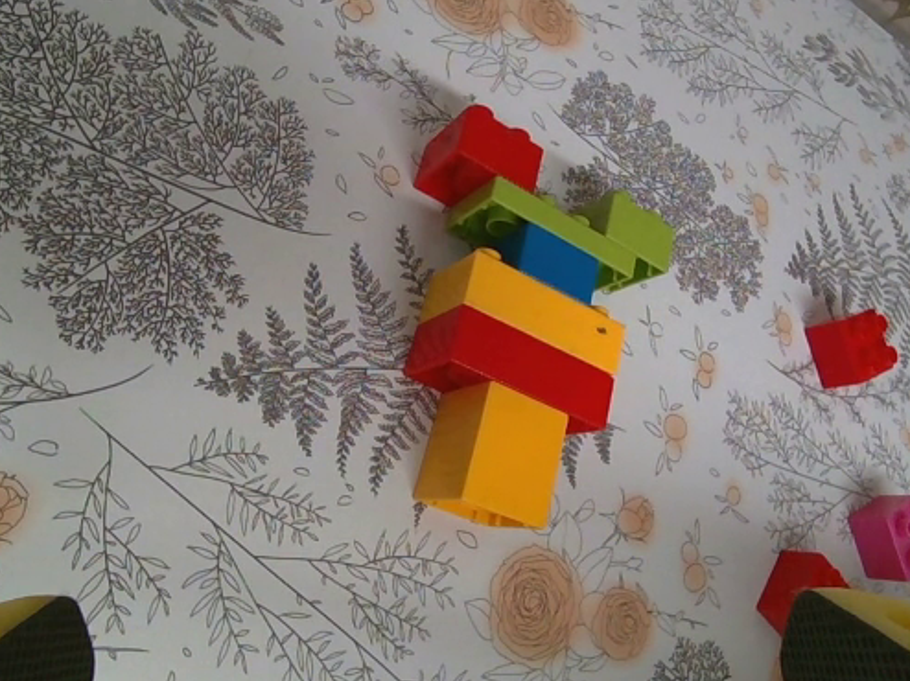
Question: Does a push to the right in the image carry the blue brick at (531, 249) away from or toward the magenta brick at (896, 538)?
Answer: Toward.

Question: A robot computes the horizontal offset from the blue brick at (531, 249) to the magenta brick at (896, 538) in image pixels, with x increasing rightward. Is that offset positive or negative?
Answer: Positive.

